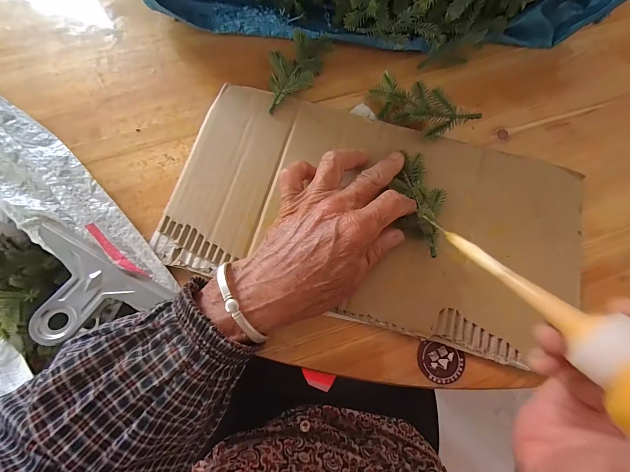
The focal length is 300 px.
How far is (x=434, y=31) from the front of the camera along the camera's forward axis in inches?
10.44

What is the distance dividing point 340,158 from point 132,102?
204mm

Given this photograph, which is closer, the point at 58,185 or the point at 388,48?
the point at 58,185

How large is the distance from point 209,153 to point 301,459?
1.031 feet

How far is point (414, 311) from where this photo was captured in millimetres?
225

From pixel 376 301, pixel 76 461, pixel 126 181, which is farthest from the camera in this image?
pixel 126 181

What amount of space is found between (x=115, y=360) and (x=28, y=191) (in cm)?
17.5

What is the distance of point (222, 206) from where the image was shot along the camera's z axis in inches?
9.46

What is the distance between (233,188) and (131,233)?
0.085 metres

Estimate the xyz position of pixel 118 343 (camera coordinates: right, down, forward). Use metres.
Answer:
(-0.117, 0.064, 0.176)

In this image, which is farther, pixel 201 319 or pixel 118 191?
pixel 118 191

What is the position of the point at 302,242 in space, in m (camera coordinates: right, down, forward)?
(-0.008, 0.004, 0.188)

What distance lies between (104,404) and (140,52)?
0.302 metres

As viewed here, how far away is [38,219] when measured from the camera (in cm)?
23.7

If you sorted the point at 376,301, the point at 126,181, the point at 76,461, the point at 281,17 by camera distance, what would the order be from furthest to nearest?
the point at 281,17, the point at 126,181, the point at 376,301, the point at 76,461

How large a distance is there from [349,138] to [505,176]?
0.134 m

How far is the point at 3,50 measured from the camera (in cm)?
27.9

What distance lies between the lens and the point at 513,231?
0.781 ft

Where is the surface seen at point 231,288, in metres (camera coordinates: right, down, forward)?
(-0.051, 0.032, 0.183)

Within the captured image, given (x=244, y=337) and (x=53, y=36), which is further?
(x=53, y=36)

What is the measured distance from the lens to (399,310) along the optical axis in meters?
0.225

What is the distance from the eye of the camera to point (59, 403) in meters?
0.161

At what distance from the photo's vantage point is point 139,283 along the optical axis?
227mm
